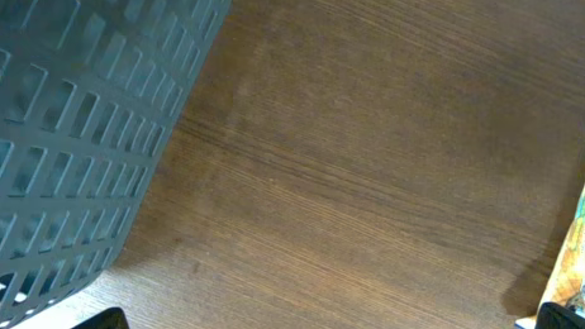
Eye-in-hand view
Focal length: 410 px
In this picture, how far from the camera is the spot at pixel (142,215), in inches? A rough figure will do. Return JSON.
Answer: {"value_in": 16}
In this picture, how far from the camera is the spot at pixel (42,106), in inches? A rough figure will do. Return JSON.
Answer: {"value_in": 8}
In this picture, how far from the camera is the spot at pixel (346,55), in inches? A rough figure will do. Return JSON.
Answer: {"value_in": 16}
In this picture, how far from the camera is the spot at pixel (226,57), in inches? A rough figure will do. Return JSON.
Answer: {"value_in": 16}
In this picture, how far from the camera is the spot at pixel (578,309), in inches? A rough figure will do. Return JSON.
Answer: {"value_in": 13}
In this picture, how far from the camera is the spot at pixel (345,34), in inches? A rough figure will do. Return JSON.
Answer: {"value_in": 16}
